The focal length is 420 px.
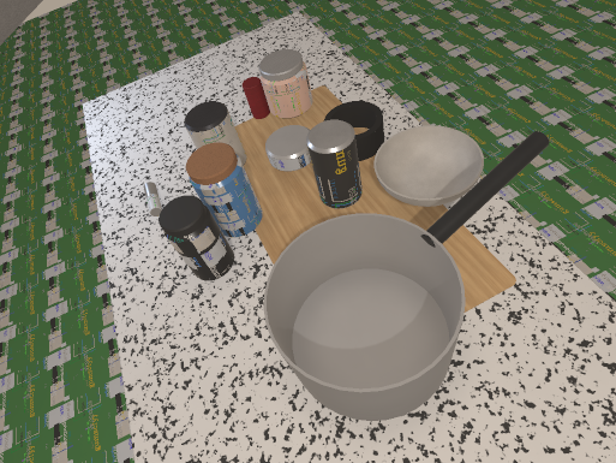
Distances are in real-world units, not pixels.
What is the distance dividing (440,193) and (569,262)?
186mm

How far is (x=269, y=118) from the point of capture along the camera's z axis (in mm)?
815

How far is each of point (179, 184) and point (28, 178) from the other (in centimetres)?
225.2

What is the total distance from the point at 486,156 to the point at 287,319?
1663 mm

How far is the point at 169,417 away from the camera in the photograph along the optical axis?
1.653ft

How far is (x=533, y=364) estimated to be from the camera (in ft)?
1.529

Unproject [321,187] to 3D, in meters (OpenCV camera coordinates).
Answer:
(0.019, -0.065, 0.620)

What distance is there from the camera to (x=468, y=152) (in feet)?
2.056

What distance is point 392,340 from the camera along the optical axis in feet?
1.659

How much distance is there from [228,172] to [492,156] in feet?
5.379

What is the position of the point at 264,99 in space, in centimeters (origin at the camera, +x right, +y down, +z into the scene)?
(-8.2, -24.9, 79.5)

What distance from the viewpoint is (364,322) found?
526 mm

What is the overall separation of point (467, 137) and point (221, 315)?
1.421ft

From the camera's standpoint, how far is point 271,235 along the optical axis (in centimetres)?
64.2

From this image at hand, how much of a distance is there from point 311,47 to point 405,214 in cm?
51.8

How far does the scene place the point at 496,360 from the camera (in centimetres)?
47.6

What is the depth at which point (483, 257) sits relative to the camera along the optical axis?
553 mm

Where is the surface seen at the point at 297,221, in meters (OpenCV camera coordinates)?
(-0.017, -0.015, 0.648)

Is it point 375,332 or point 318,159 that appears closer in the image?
point 375,332
